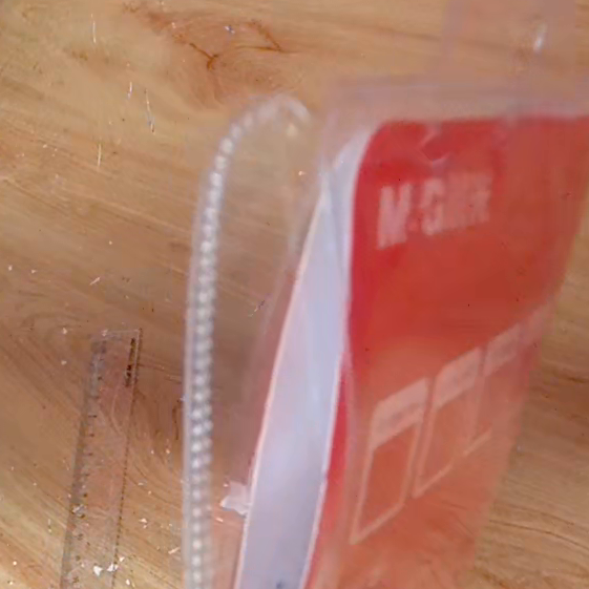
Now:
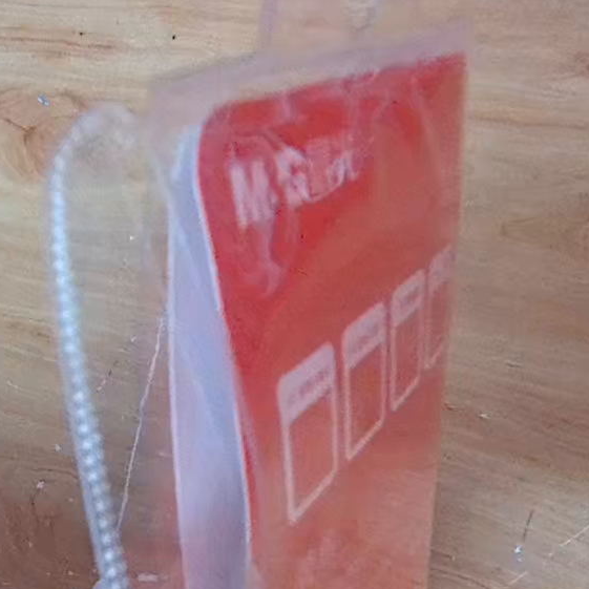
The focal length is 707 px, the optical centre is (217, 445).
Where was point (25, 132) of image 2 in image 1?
[208, 59]
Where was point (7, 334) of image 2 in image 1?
[170, 253]
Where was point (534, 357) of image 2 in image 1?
out of view
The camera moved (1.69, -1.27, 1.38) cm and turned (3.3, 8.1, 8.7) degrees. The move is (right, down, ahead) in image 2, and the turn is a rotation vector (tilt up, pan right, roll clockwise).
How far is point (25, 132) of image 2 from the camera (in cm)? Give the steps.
Same point in image 1: (208, 59)
Lens distortion: small, but non-square pixels can throw off triangulation
Depth by eye ≈ 40.9 cm
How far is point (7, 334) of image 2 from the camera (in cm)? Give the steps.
Same point in image 1: (170, 253)
Lens distortion: small, but non-square pixels can throw off triangulation
Depth by eye ≈ 37.3 cm
